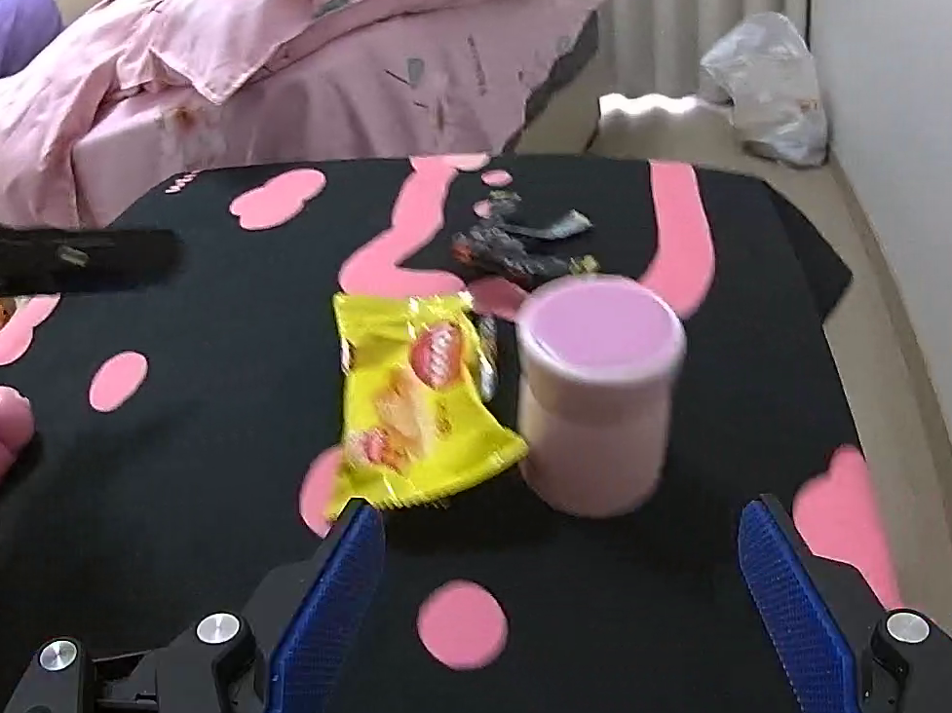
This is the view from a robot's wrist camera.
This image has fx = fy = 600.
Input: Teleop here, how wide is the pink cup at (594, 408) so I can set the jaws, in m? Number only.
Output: 0.05
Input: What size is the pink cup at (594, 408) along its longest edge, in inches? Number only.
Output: 3
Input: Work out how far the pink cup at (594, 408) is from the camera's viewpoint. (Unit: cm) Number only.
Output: 17
